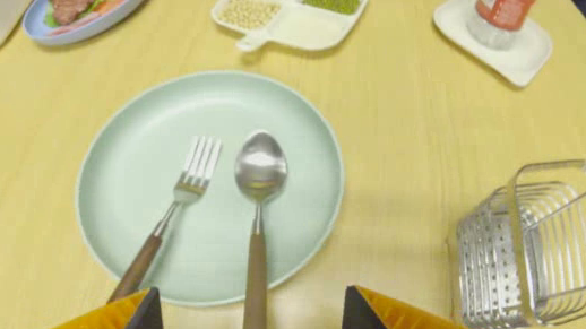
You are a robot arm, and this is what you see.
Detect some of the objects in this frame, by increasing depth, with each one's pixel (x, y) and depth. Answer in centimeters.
light green plate: [128, 174], 28.4 cm
fork with brown handle: [199, 165], 28.4 cm

